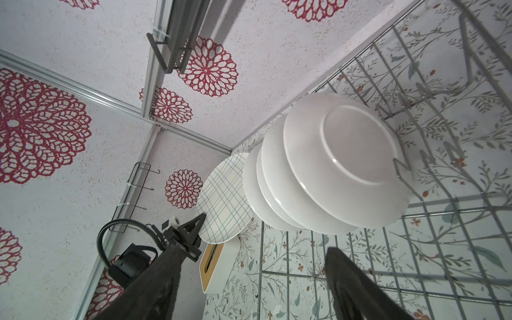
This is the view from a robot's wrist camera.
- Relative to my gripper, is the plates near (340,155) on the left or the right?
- right
